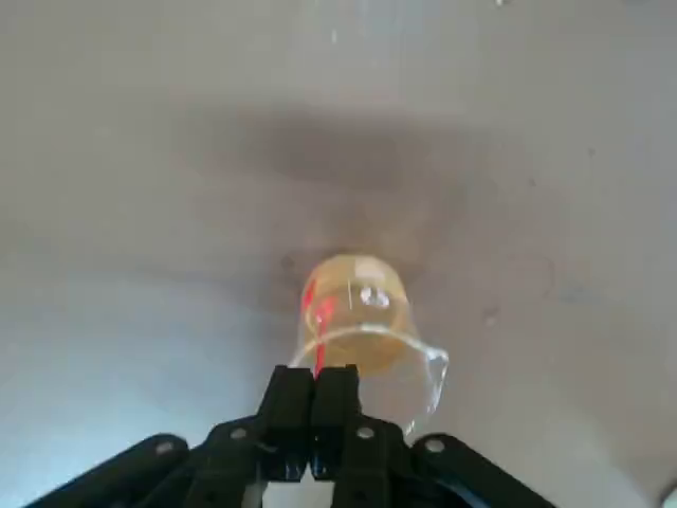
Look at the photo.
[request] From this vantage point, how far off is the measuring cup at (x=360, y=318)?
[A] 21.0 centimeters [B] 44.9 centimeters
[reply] A
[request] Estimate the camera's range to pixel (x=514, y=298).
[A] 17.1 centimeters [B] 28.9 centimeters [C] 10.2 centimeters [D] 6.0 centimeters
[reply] B
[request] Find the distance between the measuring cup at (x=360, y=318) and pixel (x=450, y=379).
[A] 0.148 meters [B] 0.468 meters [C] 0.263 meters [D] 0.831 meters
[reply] A
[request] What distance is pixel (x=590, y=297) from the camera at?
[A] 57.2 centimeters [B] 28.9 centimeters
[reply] B
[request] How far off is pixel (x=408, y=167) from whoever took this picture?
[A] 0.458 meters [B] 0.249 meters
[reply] B
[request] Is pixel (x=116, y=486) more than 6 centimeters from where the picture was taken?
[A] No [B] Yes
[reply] B
